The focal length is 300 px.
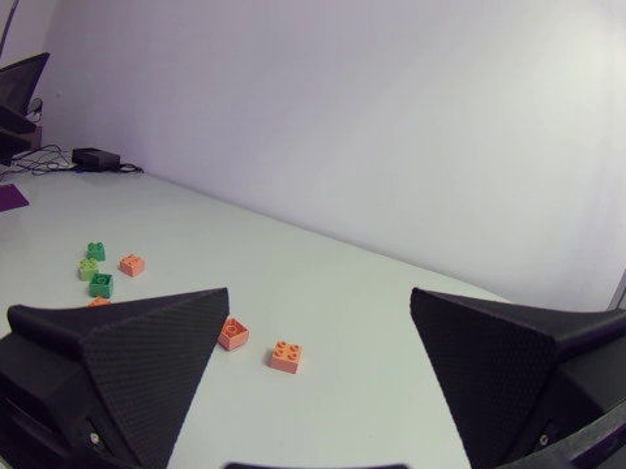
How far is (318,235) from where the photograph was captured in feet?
2.63

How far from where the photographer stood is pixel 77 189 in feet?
2.19

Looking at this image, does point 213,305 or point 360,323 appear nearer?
point 213,305

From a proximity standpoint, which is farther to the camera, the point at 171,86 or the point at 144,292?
the point at 171,86

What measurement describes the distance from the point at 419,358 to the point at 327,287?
218mm

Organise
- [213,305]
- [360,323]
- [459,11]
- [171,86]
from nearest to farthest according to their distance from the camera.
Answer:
[213,305] → [360,323] → [459,11] → [171,86]

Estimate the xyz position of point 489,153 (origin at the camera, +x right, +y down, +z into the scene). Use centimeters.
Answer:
(43.9, -19.9, 62.4)

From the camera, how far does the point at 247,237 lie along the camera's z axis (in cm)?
67.4

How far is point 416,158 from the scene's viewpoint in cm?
69.3

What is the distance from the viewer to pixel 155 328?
0.06 m

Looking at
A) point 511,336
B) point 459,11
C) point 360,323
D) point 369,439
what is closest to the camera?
point 511,336

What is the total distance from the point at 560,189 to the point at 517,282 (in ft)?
0.92

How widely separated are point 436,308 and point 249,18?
96.2 cm

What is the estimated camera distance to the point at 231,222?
74.0 cm

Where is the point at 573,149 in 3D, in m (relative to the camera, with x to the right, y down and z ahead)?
(0.681, -0.215, 0.529)

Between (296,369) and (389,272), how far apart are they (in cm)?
39.4

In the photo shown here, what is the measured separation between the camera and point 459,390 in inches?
2.85

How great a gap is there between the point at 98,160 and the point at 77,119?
2.106 ft

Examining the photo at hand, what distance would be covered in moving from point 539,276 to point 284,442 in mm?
777

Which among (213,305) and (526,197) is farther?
(526,197)

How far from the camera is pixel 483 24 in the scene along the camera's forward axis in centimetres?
52.7

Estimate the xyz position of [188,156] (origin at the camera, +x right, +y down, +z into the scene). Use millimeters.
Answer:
(-424, -258, 920)

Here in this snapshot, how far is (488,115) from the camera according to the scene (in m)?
0.60
